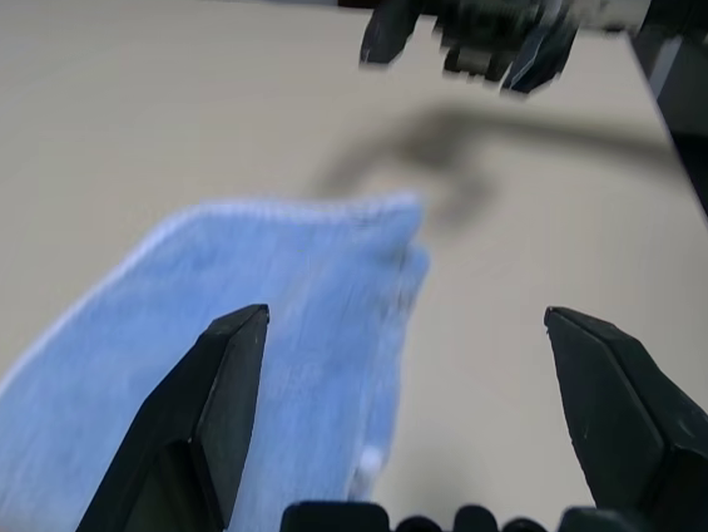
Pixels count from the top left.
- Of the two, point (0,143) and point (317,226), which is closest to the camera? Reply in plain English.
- Point (317,226), it seems.
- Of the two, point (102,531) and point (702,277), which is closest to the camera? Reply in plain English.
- Point (102,531), it seems.
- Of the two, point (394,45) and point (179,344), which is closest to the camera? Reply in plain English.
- Point (179,344), it seems.
